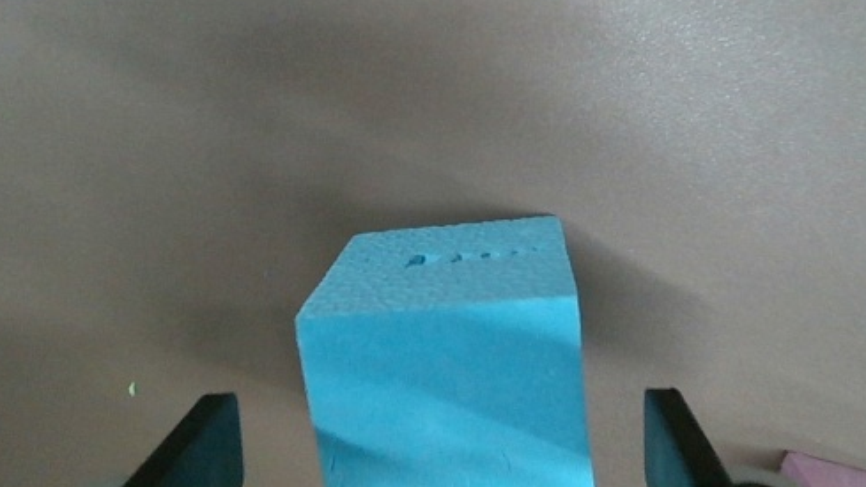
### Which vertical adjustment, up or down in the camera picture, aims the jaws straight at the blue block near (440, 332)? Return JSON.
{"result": "up"}

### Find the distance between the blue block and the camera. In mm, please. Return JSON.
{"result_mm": 139}

